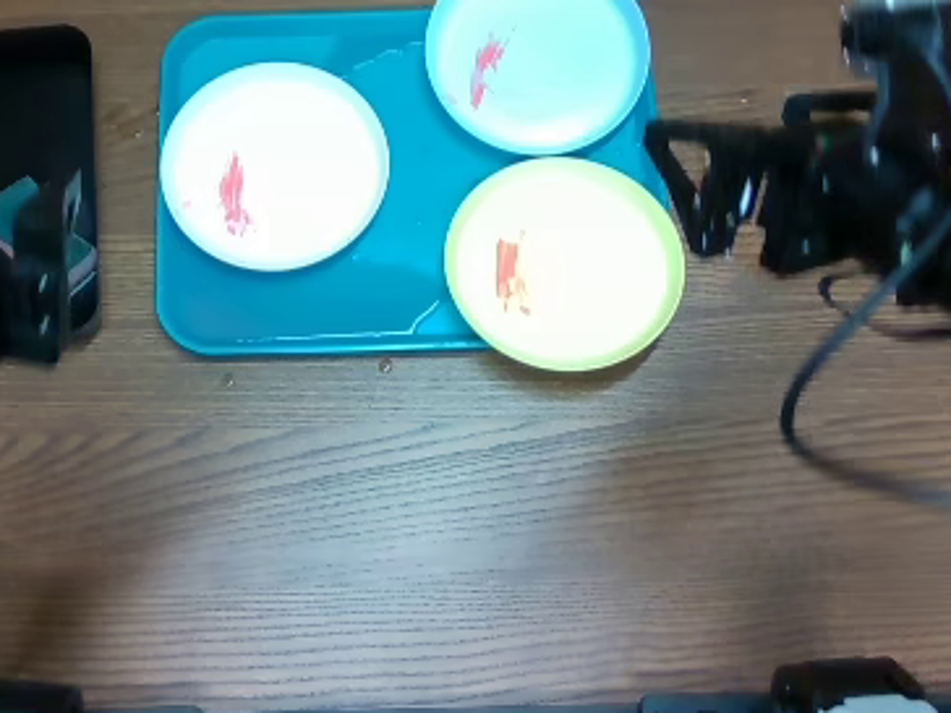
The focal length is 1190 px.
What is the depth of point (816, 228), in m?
0.538
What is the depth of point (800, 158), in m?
0.517
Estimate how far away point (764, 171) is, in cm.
53.3
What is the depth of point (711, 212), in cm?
54.2
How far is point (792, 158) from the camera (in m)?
0.520
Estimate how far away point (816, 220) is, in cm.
53.5
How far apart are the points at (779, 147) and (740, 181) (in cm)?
2.3
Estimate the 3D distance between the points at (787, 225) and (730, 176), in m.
0.035
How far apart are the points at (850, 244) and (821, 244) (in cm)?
1.6
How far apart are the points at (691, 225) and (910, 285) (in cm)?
9.8
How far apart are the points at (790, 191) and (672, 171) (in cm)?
7.1
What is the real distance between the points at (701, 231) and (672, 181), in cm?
3.9
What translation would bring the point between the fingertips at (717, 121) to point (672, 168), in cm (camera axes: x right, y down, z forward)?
-3.3, 2.7, -3.7
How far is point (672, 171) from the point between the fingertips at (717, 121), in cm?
5.8
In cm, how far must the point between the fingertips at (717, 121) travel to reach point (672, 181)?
6.4
